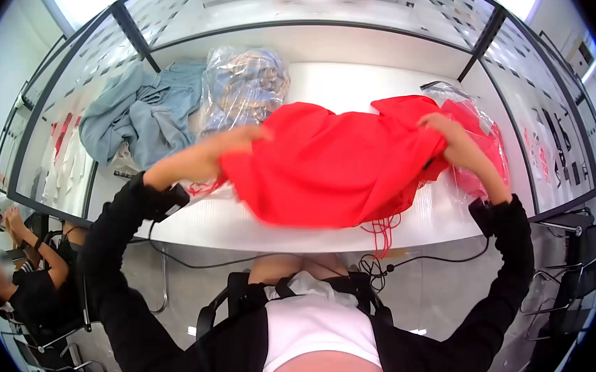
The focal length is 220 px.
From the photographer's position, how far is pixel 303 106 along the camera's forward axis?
0.45m

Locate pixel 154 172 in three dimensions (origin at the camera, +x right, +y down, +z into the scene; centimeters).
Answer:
(-18.4, -1.6, 23.5)

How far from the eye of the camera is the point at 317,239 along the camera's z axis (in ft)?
1.34

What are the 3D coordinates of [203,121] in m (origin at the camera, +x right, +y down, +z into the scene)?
(-0.211, -0.143, 0.436)

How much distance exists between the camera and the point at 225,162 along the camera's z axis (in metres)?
0.25

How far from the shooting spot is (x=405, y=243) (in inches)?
16.17

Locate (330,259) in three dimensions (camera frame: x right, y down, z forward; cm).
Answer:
(9.4, 21.1, 59.8)

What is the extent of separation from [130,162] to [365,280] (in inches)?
28.27

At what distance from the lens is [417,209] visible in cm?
43.2

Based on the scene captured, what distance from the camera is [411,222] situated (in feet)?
1.39

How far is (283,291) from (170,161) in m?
0.37

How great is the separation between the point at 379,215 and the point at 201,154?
0.33 meters

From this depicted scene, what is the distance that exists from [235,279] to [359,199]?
0.50m

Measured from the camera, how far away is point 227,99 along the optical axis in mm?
434

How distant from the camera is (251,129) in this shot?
0.929ft

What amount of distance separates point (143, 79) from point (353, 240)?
0.62 m

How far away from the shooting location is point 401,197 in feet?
1.28
